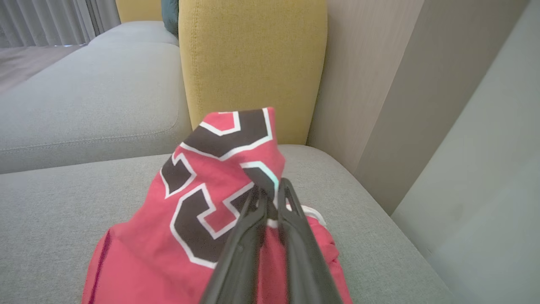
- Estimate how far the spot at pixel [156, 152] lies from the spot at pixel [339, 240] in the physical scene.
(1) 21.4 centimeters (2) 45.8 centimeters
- (2)
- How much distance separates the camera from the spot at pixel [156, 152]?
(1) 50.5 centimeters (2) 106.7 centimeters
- (1)
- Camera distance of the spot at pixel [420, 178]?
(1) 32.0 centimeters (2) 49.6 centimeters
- (2)
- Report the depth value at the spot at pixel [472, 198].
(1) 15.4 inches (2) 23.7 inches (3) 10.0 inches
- (1)
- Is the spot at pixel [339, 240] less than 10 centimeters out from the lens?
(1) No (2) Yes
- (1)
